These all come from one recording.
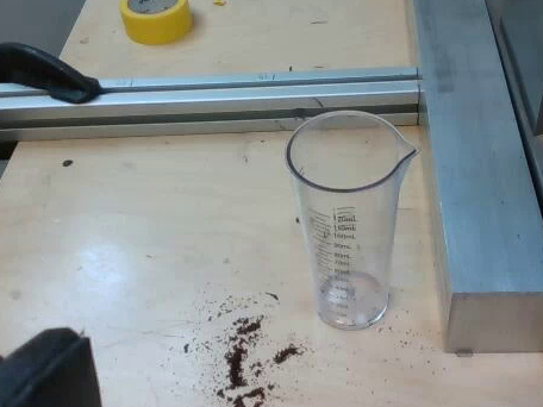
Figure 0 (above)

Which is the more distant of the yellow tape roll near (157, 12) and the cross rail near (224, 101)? yellow tape roll
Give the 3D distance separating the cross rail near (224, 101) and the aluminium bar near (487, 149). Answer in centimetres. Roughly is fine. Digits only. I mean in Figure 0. 19
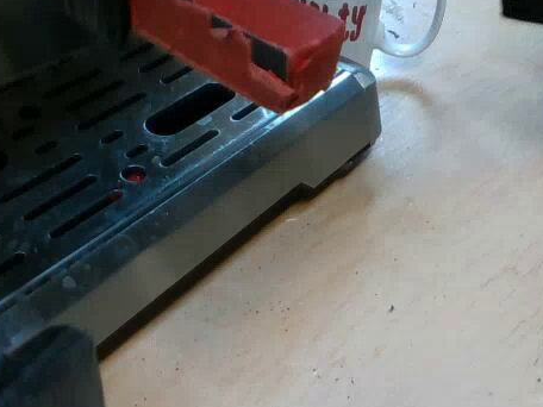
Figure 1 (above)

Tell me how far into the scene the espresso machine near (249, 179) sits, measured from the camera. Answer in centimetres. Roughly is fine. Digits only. 34
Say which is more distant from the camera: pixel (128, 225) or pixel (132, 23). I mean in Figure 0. pixel (132, 23)
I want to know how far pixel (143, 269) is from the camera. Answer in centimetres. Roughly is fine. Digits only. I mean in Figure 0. 44
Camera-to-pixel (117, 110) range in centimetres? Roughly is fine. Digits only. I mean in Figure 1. 36
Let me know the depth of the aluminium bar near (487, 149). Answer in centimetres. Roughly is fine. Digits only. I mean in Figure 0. 41
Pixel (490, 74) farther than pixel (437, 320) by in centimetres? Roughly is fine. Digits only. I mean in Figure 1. 18
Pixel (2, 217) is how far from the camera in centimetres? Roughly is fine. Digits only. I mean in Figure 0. 48
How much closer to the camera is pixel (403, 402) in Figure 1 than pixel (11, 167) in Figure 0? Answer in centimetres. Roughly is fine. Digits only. 21
